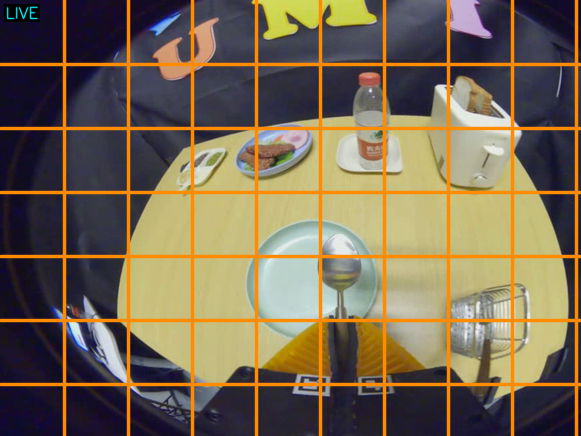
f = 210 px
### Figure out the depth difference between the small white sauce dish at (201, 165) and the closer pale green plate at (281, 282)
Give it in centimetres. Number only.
28.2

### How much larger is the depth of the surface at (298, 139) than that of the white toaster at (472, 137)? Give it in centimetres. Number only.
31.3

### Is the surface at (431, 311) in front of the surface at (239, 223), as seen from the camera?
yes

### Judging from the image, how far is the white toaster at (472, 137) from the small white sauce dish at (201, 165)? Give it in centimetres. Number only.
67.9

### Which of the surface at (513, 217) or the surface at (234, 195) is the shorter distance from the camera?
surface at (513, 217)

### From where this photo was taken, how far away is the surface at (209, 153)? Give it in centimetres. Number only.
64.1

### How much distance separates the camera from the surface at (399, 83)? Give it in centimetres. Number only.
47.2

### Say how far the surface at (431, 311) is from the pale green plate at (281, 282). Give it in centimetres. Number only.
23.5

